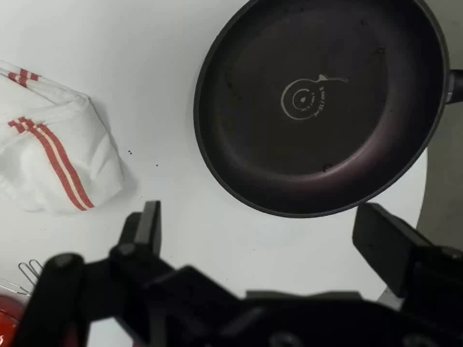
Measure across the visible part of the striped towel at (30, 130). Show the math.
Actual size ≈ 16.4 cm
Edge pixels: (5, 191), (52, 82)
Size in the image = √((52 − 5)² + (191 − 82)²) = 119 px
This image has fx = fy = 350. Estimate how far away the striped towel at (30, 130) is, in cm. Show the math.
Distance = focal length × actual size / size in the image = 350 × 16.4 / 119 = 48.2 cm
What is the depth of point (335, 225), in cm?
57.9
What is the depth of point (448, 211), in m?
1.499
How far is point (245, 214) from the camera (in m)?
0.568
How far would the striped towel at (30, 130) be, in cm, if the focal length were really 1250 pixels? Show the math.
Distance = focal length × actual size / size in the image = 1250 × 16.4 / 119 = 172.3 cm
